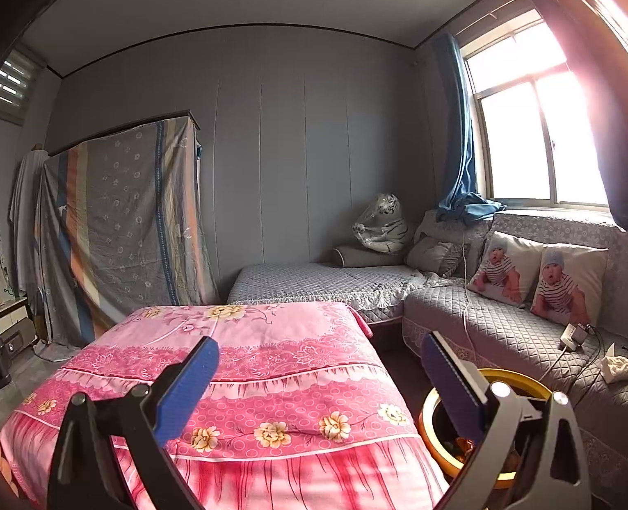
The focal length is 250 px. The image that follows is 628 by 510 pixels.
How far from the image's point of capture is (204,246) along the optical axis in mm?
1674

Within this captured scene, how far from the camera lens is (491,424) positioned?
4.5 cm

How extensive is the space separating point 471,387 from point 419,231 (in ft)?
7.249

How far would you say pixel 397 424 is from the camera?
26.7cm

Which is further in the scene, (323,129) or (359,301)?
(323,129)

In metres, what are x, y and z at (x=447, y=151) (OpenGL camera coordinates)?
(1.091, 0.864, -1.744)

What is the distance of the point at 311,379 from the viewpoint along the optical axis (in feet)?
1.255

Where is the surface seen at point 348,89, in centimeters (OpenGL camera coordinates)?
(32.5, 162.8, -207.3)

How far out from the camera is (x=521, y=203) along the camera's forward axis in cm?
145.6

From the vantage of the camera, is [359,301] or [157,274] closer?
[359,301]

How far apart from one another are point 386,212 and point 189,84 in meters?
2.173

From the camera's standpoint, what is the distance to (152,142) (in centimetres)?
131.9

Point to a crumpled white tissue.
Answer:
(617, 366)

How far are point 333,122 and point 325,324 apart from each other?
2050 millimetres

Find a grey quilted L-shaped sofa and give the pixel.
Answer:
(483, 315)

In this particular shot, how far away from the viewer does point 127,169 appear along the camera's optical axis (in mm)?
1300

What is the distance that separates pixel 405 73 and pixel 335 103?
1.036m

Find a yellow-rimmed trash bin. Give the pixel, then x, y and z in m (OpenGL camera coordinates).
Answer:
[520,381], at (0.394, -0.235, -0.311)

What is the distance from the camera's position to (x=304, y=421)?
281 mm

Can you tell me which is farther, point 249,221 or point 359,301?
point 249,221
